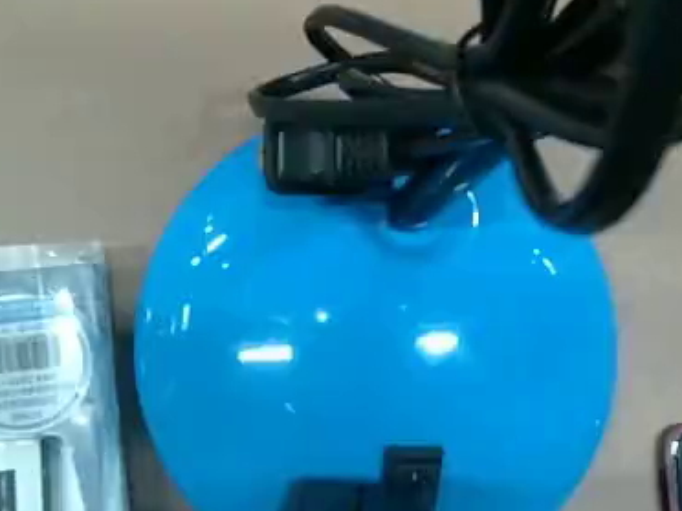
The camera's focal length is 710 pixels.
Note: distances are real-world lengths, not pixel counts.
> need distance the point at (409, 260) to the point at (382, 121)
0.072 meters
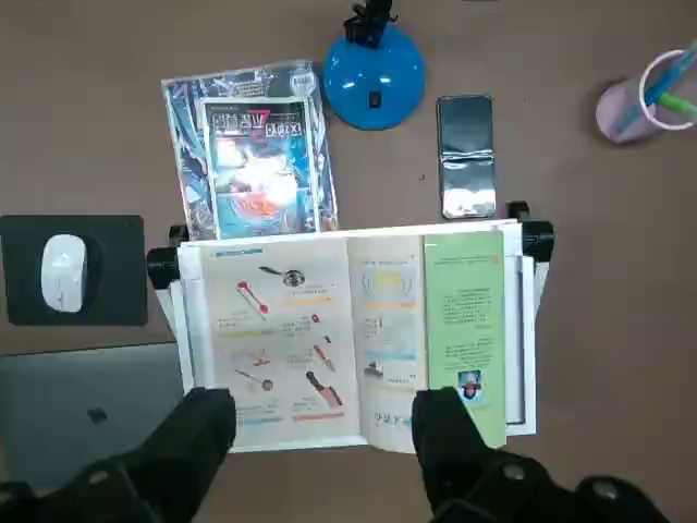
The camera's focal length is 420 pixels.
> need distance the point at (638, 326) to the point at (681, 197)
0.193 meters
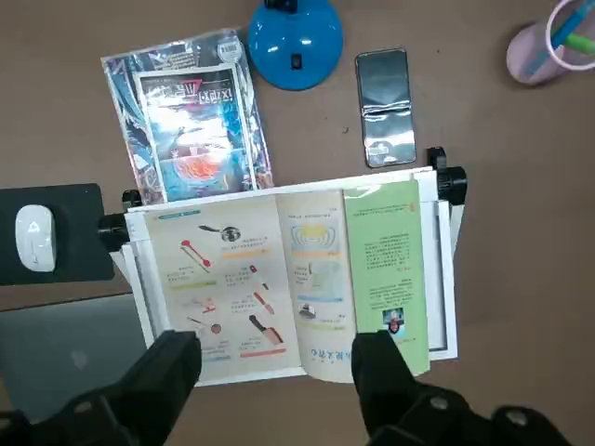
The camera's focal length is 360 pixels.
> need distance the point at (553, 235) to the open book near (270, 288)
0.464 meters
